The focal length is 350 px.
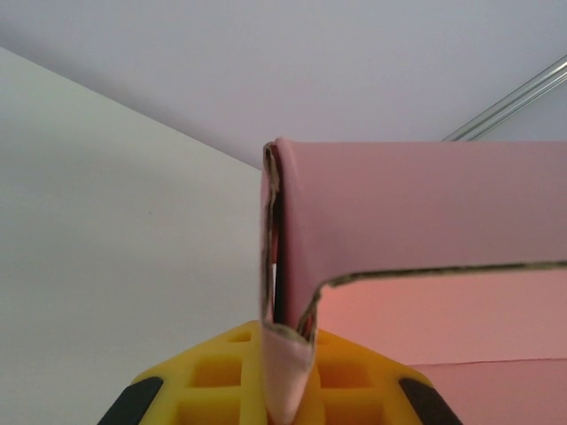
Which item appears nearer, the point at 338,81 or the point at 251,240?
the point at 251,240

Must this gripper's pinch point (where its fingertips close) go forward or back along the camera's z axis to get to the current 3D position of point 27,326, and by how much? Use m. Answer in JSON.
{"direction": "forward", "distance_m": 0.152}

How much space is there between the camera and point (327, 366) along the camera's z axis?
0.233 ft

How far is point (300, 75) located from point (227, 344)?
1.774 ft

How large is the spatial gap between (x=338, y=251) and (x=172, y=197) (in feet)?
1.33

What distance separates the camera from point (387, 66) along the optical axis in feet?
1.92

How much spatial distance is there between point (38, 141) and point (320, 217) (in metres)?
0.37

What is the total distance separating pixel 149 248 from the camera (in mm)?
365

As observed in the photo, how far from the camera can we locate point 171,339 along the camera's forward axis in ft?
1.06

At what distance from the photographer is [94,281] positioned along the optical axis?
0.30m

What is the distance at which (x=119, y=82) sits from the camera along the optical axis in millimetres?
481

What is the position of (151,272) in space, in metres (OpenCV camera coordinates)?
(-0.131, 0.060, 0.350)

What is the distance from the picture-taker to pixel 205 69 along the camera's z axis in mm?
502

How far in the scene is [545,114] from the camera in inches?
27.14

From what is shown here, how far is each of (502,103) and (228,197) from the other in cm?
62.1

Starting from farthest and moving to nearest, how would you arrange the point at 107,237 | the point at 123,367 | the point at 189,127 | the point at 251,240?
the point at 189,127 > the point at 251,240 > the point at 107,237 > the point at 123,367

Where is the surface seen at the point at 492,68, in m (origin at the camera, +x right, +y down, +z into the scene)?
(0.400, -0.272, 0.650)

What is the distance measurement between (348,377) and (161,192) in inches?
15.49

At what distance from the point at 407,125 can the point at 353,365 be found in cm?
73.6

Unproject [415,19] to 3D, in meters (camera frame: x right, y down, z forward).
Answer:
(0.204, -0.292, 0.519)

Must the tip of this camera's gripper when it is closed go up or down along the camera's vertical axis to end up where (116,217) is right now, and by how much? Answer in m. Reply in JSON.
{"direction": "up", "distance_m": 0.030}

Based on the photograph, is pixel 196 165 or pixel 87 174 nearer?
pixel 87 174

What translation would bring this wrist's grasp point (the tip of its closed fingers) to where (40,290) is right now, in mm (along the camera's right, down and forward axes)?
(-187, 26, 171)

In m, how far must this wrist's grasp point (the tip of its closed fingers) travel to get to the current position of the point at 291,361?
0.04

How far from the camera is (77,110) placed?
0.40m

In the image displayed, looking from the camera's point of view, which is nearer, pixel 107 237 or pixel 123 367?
pixel 123 367

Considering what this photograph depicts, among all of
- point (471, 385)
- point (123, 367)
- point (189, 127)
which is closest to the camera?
point (471, 385)
